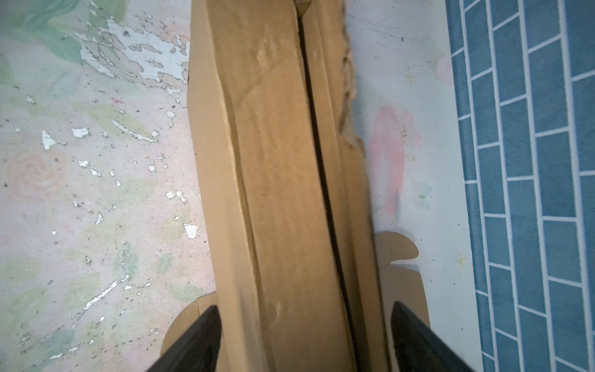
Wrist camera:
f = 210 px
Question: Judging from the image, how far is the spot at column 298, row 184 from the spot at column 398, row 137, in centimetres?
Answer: It's about 31.4 cm.

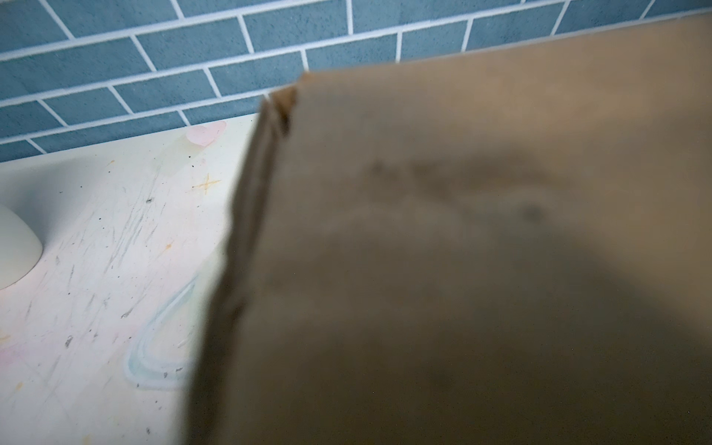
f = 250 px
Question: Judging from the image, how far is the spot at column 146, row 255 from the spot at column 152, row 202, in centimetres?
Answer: It's about 6.7 cm.

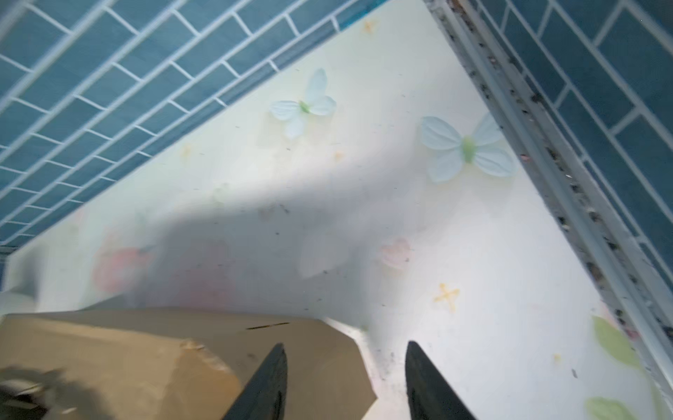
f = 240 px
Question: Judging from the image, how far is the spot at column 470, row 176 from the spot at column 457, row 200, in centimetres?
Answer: It's about 2.9 cm.

